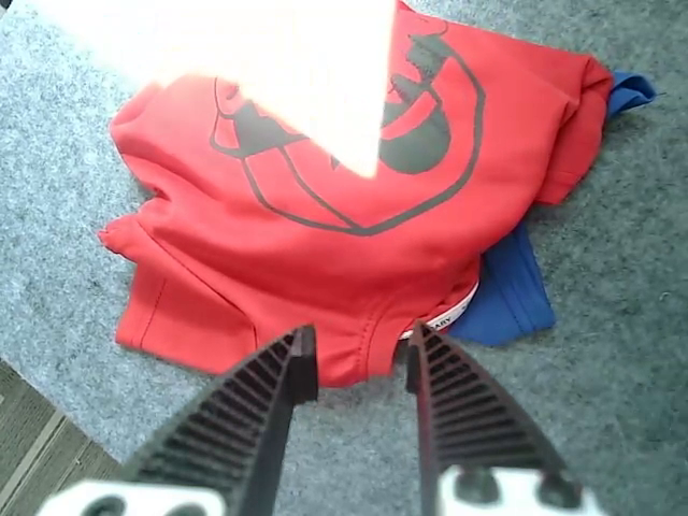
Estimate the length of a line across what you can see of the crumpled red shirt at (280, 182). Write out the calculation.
Physical span ≈ 20.8 cm
Edges: (125, 163), (523, 214)
Span in pixels = √((523 − 125)² + (214 − 163)²) = 401 px
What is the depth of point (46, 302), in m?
0.306
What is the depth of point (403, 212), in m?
0.218
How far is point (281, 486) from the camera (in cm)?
27.8
